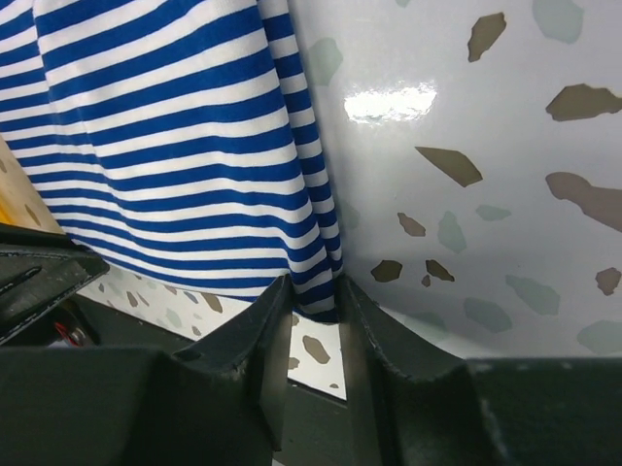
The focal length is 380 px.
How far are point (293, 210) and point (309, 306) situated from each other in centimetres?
4.2

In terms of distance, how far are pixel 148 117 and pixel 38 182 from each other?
0.12 metres

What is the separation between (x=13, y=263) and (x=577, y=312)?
270 millimetres

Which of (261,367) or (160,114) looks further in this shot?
(160,114)

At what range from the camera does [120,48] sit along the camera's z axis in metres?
0.12

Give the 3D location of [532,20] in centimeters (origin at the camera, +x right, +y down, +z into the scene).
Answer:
(4.3, -4.4, 7.6)

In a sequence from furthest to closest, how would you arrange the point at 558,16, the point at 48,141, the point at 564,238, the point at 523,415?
the point at 48,141 → the point at 564,238 → the point at 558,16 → the point at 523,415

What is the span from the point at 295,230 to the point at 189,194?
0.160 feet

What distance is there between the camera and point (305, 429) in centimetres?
24.3

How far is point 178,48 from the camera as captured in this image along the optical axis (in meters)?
0.11

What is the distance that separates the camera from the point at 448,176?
4.09 inches

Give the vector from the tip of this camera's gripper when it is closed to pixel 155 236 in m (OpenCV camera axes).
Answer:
(-0.070, -0.019, 0.016)

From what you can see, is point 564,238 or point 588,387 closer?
point 588,387

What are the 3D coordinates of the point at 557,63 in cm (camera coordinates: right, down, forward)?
(4.9, -3.6, 7.8)

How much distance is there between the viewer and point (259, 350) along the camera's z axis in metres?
0.08

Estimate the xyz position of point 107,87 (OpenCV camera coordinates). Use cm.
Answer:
(-7.4, -5.3, 13.3)

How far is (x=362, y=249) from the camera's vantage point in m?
0.14

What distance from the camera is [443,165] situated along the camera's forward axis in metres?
0.10

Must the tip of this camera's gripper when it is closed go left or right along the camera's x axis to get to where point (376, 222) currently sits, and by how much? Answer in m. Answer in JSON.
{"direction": "right", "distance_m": 0.020}

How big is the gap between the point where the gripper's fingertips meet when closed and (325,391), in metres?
0.09

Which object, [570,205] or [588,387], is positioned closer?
[588,387]

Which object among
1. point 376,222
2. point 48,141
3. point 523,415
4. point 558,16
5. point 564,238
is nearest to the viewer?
point 523,415

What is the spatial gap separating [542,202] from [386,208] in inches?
1.71

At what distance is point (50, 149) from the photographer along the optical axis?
0.616 ft

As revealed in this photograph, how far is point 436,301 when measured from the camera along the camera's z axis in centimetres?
13.1

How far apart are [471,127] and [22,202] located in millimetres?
351

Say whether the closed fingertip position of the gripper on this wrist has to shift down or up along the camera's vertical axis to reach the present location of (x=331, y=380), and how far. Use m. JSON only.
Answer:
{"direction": "down", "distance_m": 0.055}
